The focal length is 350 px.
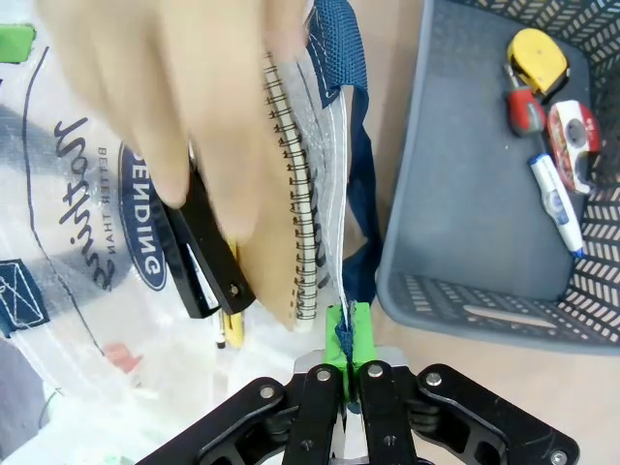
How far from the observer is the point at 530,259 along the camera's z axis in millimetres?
337

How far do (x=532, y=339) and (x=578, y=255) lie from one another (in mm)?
197

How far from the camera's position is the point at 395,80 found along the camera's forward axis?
1.087 ft

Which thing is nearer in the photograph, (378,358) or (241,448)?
(241,448)

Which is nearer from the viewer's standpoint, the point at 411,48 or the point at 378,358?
the point at 378,358

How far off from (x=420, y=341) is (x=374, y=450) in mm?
304

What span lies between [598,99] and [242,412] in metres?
0.475

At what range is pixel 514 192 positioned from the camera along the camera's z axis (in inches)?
13.12

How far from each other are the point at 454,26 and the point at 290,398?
40.3 cm

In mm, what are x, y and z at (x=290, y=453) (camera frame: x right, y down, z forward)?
(-5, 50, 71)

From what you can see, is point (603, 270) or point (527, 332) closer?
point (527, 332)

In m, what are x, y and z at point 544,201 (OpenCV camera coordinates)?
(0.256, -0.041, 0.323)

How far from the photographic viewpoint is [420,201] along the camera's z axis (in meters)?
0.339

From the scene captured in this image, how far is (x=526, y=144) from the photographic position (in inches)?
12.93

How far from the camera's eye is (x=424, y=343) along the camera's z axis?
1.145 ft

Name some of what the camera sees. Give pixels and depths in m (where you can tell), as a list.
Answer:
- dark grey basket (465, 195): 0.336 m
- yellow tape measure (538, 53): 0.288 m
- tan spiral notebook (285, 223)
- black stapler (202, 258)
- navy handle (360, 184)

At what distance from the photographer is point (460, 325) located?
0.662 ft

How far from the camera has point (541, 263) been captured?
337 millimetres
